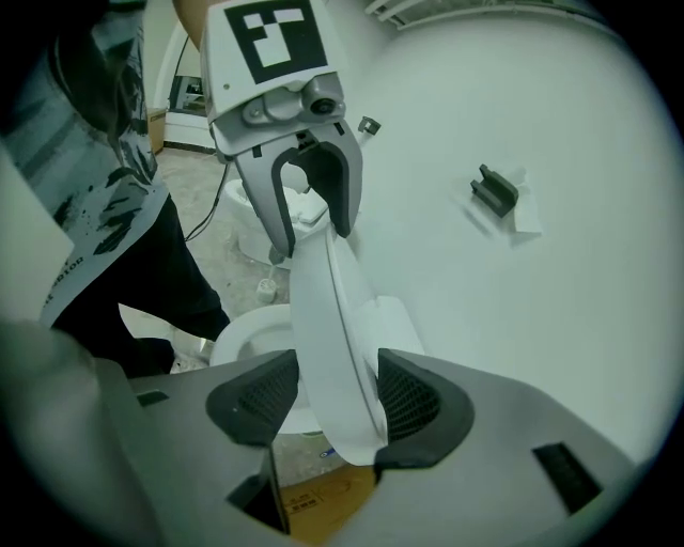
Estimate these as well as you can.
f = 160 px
measured depth of the tank at 395,322 = 0.581 meters
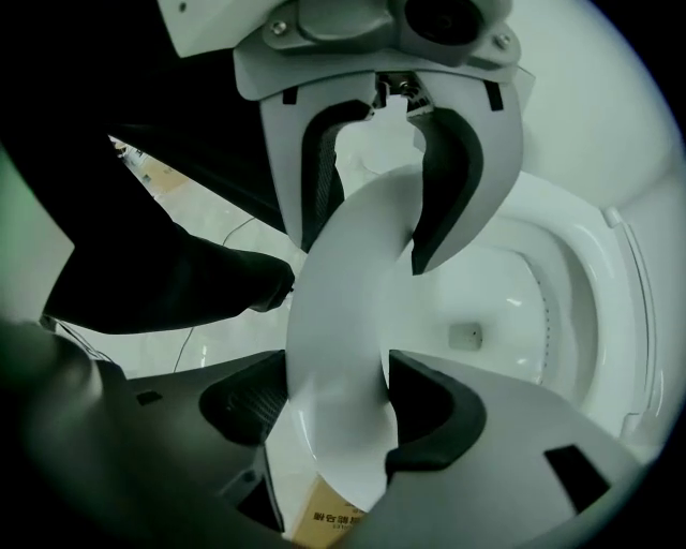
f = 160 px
measured depth of point 360,133 = 0.630 meters
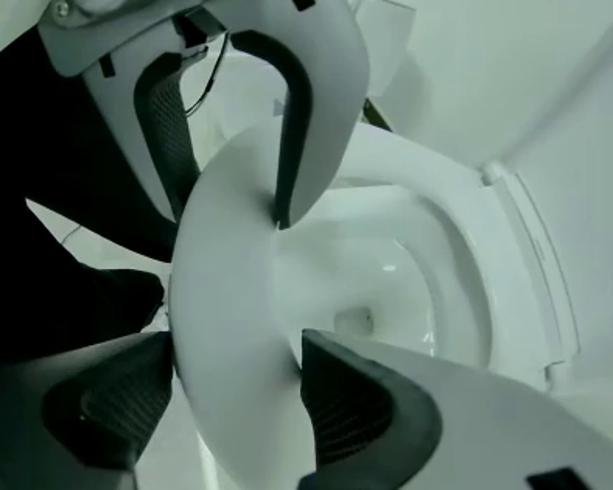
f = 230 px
measured depth of the lid at 227,274 = 0.100 meters
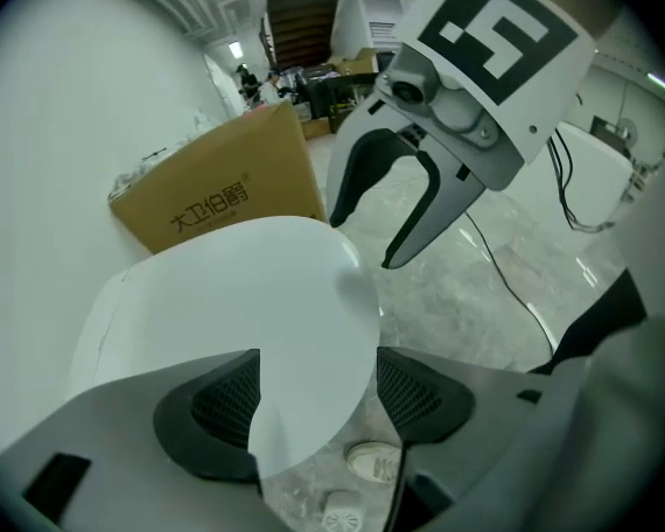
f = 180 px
measured depth of point 478,245 = 0.721 meters
